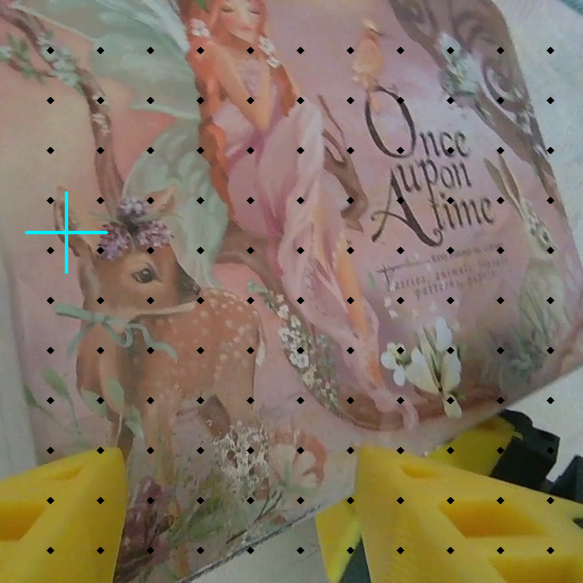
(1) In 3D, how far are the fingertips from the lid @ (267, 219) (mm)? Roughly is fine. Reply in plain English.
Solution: The distance from the fingertips to the lid @ (267, 219) is 66 mm.
